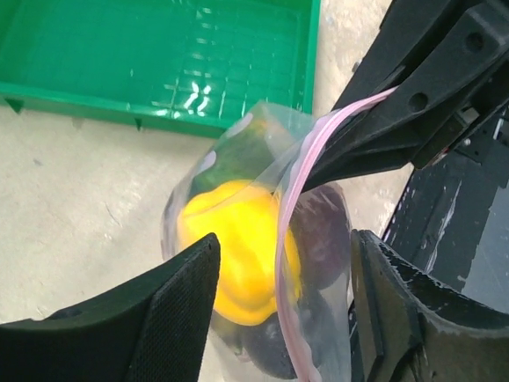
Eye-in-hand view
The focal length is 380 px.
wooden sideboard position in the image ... No wooden sideboard visible.
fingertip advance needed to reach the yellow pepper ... 2.6 cm.
